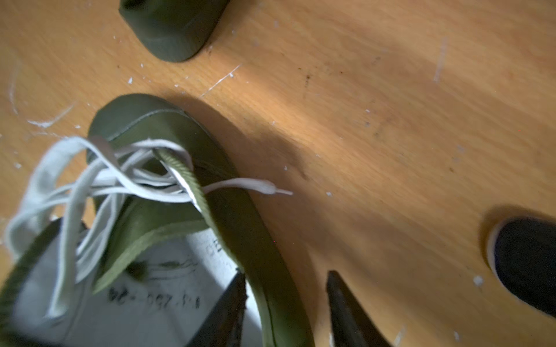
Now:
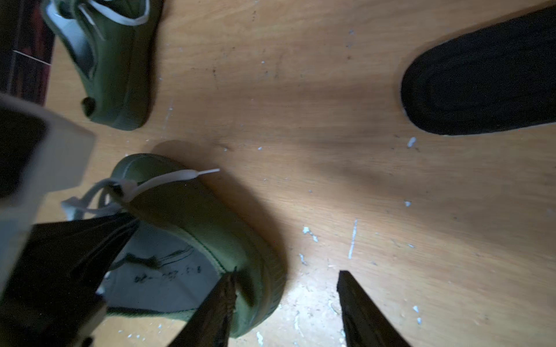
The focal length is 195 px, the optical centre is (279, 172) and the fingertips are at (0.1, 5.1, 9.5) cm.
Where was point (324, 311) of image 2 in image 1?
out of view
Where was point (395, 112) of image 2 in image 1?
[474, 245]
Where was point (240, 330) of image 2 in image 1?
out of view
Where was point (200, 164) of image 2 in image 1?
[244, 163]
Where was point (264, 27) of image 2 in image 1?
[382, 79]
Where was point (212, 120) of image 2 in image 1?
[281, 125]
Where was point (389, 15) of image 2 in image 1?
[496, 160]
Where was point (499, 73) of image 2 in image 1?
out of view
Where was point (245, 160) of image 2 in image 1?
[305, 196]
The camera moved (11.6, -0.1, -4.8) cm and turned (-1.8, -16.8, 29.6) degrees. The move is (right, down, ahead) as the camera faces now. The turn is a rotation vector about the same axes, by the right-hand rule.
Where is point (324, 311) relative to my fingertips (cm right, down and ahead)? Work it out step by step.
Match in image 1: out of view, so can't triangulate
Depth ≈ 16.8 cm
Right of the camera ≈ 3.8 cm
Down from the camera ≈ 11.2 cm
From the fingertips = (right, down, depth) − fingertips = (3.8, 11.2, 16.8) − (0.1, 5.1, 9.5) = (3.7, 6.1, 7.3) cm
Is that point where the fingertips would close? no
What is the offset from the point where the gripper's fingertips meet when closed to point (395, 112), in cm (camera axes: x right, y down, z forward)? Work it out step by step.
Match in image 1: (474, 245)
Lens distortion: small
With the camera's turn undone = (474, 245) rotated by (1.8, 16.8, -29.6) degrees = (659, 95)
Parallax in x = 659 − 395 = 264 px
Pixels from centre = 659 − 279 = 380 px
Depth = (focal length × move right − pixels from centre × move ahead) / parallax = (195 × 11.6 − 380 × (-4.8)) / 264 = (2262 − (-1824)) / 264 = 4086 / 264 = 15.5 cm
Right of the camera ≈ 9.2 cm
Down from the camera ≈ -4.5 cm
From the fingertips = (right, down, depth) − fingertips = (9.2, -4.5, 15.5) − (0.1, 5.1, 9.5) = (9.1, -9.6, 6.0) cm
Is that point where the fingertips would close? no
